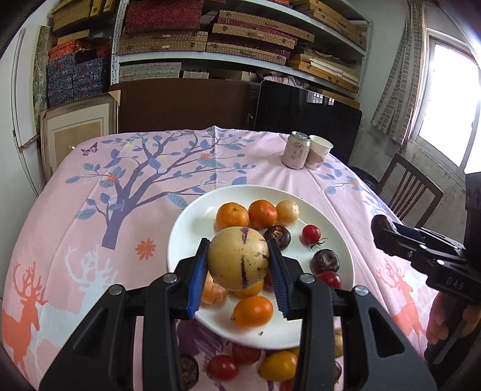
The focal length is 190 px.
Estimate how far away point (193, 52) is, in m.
0.815
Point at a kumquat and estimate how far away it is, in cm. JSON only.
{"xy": [253, 311], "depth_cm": 15.4}
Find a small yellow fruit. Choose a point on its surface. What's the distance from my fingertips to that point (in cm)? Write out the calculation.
Where the fingertips would meet: at (237, 246), depth ≈ 13.1 cm
Small yellow fruit: at (287, 212), depth ≈ 28.2 cm
Forward = object depth − fingertip depth = 28.2 − 13.1 = 15.1 cm
Right of the fingertips ≈ 7.8 cm
Down from the fingertips ≈ -1.3 cm
Distance = √(forward² + right² + down²) = √(15.1² + 7.8² + (-1.3)²) = 17.0 cm
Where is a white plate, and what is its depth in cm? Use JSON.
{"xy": [192, 222], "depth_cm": 25.0}
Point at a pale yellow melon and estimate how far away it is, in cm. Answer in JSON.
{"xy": [238, 258], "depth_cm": 9.6}
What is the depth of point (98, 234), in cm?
22.3
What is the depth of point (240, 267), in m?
0.095
